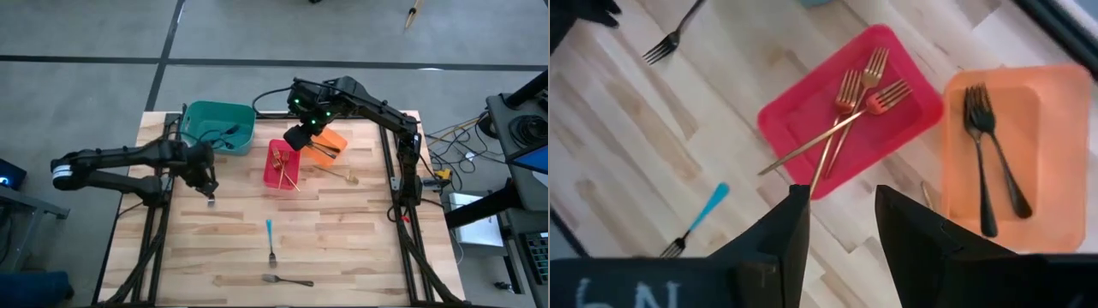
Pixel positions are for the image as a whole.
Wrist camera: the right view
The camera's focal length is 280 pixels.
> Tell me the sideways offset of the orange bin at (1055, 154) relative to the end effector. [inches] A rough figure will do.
right: 10
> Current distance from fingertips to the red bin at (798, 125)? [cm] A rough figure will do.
29
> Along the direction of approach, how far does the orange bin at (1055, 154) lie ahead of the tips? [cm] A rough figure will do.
20
